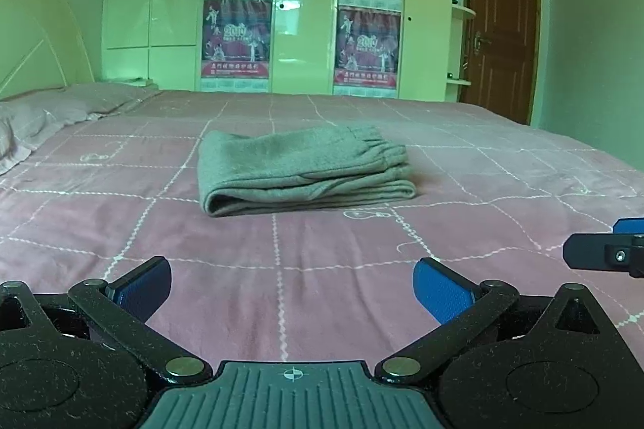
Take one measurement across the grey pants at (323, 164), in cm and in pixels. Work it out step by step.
Real size ≈ 29.7 cm
Endpoints: (197, 175), (408, 158)
Size in pixels = √((408 − 197)² + (175 − 158)²) = 212 px
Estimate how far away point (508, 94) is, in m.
2.689
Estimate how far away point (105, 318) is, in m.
0.075
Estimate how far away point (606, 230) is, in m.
0.365
